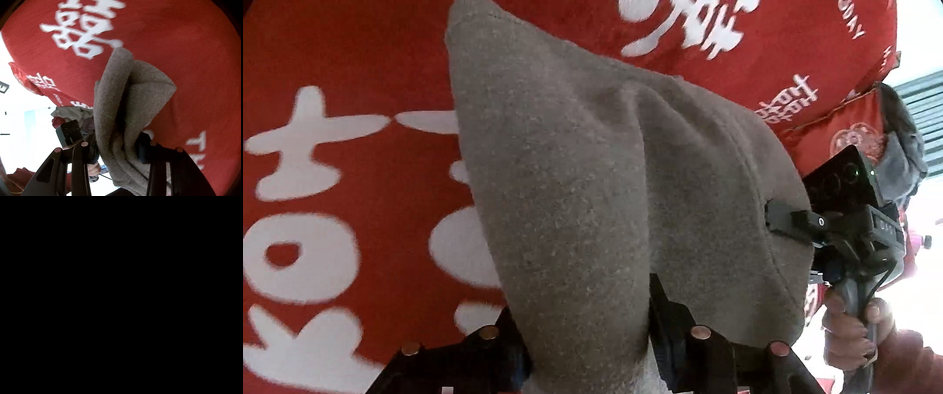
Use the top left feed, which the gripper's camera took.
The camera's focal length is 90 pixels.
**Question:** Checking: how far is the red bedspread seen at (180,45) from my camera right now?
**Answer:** 10.6 cm

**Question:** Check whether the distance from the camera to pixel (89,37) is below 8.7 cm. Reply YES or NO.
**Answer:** NO

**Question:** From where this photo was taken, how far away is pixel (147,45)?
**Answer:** 16.0 cm

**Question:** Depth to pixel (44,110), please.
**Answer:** 187.0 cm

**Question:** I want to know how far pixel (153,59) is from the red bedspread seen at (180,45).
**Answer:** 6.9 cm

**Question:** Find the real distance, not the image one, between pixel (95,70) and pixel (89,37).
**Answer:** 12.6 cm

